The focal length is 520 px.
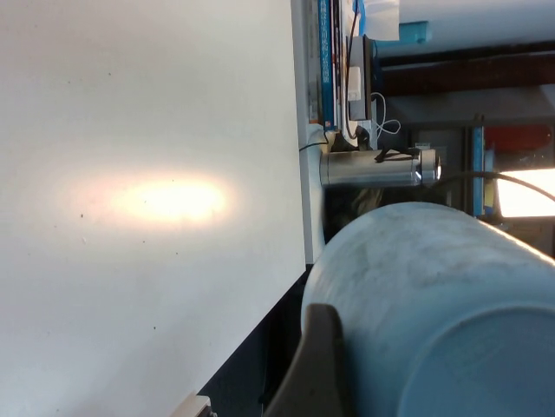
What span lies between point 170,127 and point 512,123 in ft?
5.89

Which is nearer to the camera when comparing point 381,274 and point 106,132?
point 381,274

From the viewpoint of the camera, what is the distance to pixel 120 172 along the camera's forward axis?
1.428 ft

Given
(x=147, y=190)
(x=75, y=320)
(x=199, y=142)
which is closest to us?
(x=75, y=320)

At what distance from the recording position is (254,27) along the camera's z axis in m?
0.74

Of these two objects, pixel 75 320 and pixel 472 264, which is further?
pixel 75 320

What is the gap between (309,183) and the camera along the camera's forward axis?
948mm

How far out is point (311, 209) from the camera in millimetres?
957

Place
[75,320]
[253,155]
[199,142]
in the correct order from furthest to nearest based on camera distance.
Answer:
[253,155] → [199,142] → [75,320]

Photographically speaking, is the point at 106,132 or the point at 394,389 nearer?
the point at 394,389

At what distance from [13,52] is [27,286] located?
151 mm

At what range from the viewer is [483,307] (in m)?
0.10

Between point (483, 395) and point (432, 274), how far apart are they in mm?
26

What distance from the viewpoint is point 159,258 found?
1.599 ft

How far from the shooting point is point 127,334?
0.44 m

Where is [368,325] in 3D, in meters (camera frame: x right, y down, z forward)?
(0.020, 0.024, 0.114)

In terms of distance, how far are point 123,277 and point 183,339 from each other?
0.11m

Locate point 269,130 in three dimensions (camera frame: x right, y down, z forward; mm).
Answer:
(-7, -128, 786)

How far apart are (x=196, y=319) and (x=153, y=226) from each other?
0.402ft

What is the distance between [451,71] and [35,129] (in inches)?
80.46

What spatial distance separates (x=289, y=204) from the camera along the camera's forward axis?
87.1 centimetres

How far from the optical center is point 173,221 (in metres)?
0.51

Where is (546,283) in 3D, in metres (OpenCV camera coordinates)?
(0.053, 0.013, 0.103)
